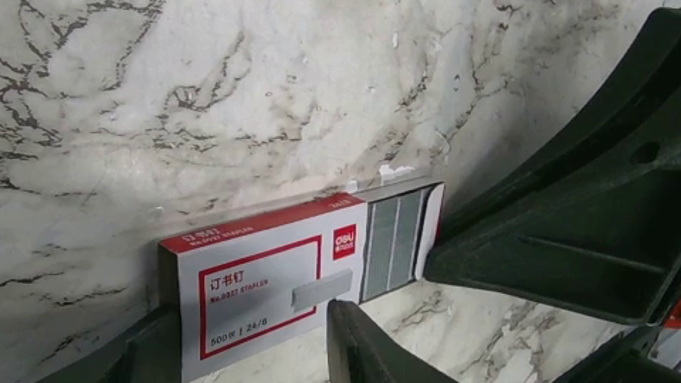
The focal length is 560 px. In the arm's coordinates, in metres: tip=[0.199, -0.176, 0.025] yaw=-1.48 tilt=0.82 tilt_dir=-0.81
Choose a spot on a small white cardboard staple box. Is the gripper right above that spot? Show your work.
Small white cardboard staple box: pixel (251, 281)
Going straight down, the gripper lands at: (241, 304)
Error right in the picture ≈ 0.004 m
Error up in the picture ≈ 0.006 m
Picture right, in the arm's axes = (cos(yaw), sin(yaw)) = (cos(-1.48), sin(-1.48)) = (0.091, -0.996)
Picture up, in the arm's axes = (-sin(yaw), cos(yaw)) = (0.996, 0.091)
Move = error right * picture right + error up * picture up = 0.004 * (0.091, -0.996) + 0.006 * (0.996, 0.091) = (0.006, -0.003) m
New position = tip + move = (0.199, -0.176) + (0.006, -0.003) = (0.205, -0.179) m
Length of the move = sqrt(0.006^2 + (-0.003)^2) = 0.007 m
Lined up (within 0.02 m)? 0.007 < 0.02, so yes
